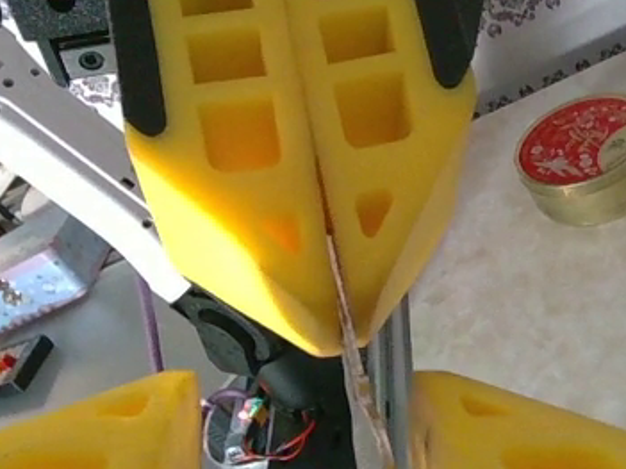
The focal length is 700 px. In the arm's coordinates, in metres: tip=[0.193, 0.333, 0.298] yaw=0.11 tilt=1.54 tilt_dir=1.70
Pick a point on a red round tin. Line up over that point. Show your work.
Red round tin: at (591, 161)
Where the gripper would land: below the picture
Offset right in the picture ≈ 0.084 m
Offset up in the picture ≈ 0.346 m
Picture right, in the arm's axes = (cos(yaw), sin(yaw)) = (cos(0.11), sin(0.11)) = (0.994, 0.110)
Picture up, in the arm's axes = (-sin(yaw), cos(yaw)) = (-0.110, 0.994)
Move = offset right · picture right + offset up · picture up = 0.084 · (0.994, 0.110) + 0.346 · (-0.110, 0.994) = (0.045, 0.353) m
Goal = tip + move = (0.193, 0.333) + (0.045, 0.353) = (0.238, 0.686) m
Distance to move = √(0.045² + 0.353²) = 0.356 m
Lined up before the move (within 0.02 m)? 0.356 ≥ 0.02, so no
